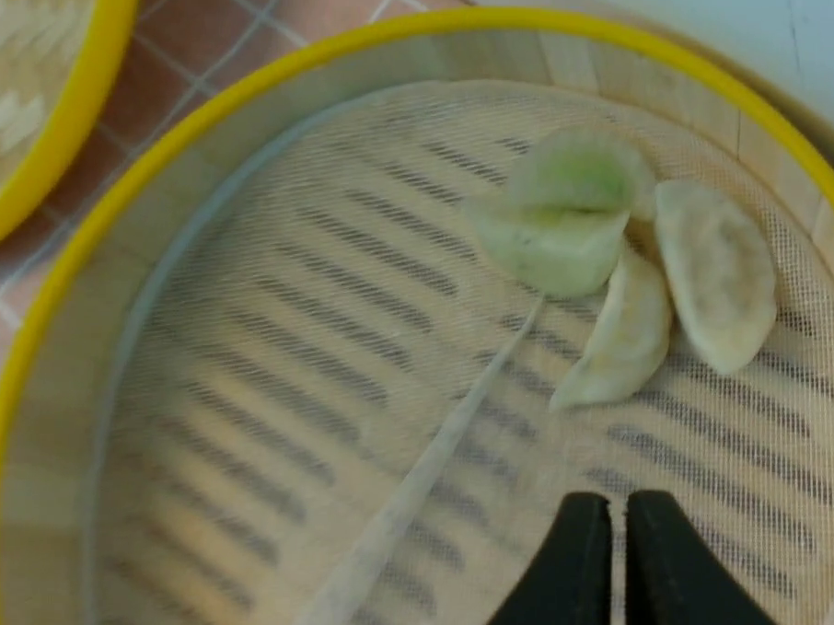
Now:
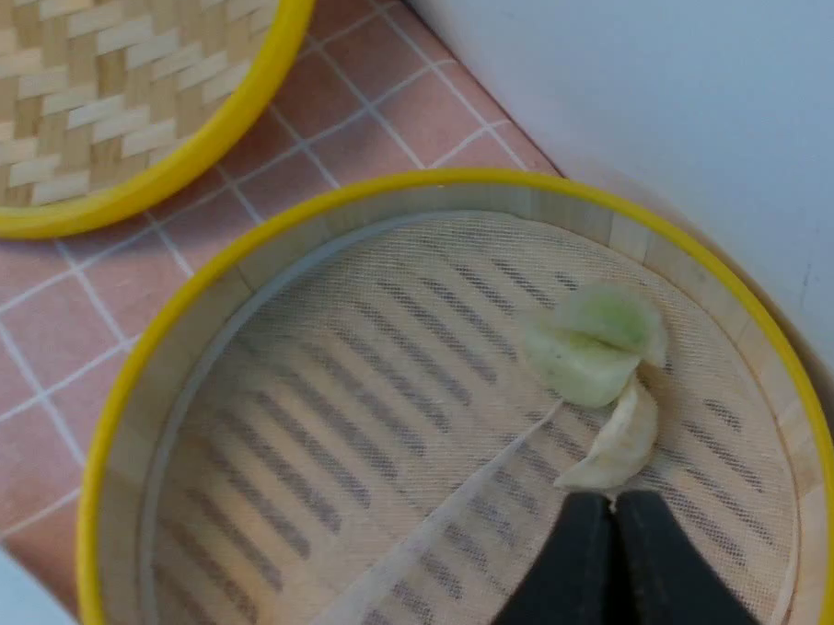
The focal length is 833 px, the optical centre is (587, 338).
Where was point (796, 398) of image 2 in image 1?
[820, 200]
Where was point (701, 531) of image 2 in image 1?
[747, 402]
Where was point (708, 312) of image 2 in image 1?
[687, 129]
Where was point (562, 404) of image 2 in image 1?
[544, 300]
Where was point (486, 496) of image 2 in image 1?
[473, 437]
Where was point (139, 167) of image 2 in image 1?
[17, 169]
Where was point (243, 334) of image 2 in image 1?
[152, 319]
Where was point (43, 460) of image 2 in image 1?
hidden
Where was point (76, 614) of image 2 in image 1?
out of view
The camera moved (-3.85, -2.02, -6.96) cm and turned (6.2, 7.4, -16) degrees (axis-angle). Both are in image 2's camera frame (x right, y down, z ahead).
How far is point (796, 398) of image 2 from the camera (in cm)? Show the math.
In image 1: (820, 200)
Lens distortion: small
Corrected for the turn = (820, 200) rotated by (-6.2, -7.4, 16) degrees = (723, 345)
Parallax in x = 723 - 796 = -73 px
Pixels from centre = 723 - 587 = 136 px
Depth = (focal length · move right - pixels from centre · move ahead) / parallax = (833 · (-3.85) - 136 · (-6.96)) / (-73) = (-3207.05 - (-946.56)) / (-73) = -2260.49 / (-73) = 31.0 cm
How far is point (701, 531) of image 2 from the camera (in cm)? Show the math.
In image 1: (747, 402)
Lens distortion: small
Corrected for the turn = (747, 402) rotated by (-6.2, -7.4, 16) degrees = (604, 518)
Parallax in x = 604 - 701 = -97 px
Pixels from centre = 604 - 587 = 17 px
Depth = (focal length · move right - pixels from centre · move ahead) / parallax = (833 · (-3.85) - 17 · (-6.96)) / (-97) = (-3207.05 - (-118.32)) / (-97) = -3088.73 / (-97) = 31.8 cm
